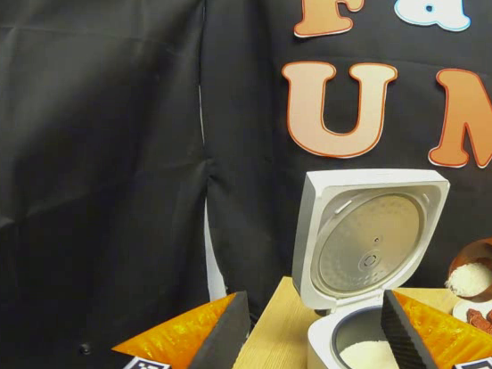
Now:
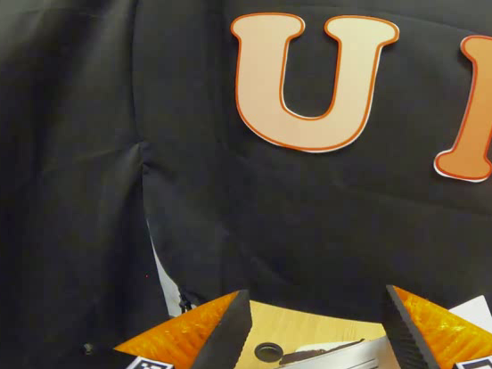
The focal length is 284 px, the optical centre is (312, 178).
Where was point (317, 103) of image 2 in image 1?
[347, 123]
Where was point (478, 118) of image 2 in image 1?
[453, 123]
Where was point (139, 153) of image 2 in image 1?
[206, 168]
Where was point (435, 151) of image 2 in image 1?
[428, 148]
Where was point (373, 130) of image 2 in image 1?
[385, 138]
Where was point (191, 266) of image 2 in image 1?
[237, 264]
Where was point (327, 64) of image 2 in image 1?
[352, 96]
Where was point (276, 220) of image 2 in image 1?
hidden
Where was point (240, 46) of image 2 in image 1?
[289, 86]
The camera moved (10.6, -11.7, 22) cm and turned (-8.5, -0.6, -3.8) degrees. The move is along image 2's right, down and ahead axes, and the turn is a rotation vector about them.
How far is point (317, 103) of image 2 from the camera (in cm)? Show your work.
Same point in image 1: (347, 123)
Lens distortion: too large to triangulate
Estimated depth ≈ 47.1 cm
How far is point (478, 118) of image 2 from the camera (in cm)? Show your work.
Same point in image 1: (453, 123)
Lens distortion: too large to triangulate
Estimated depth ≈ 40.8 cm
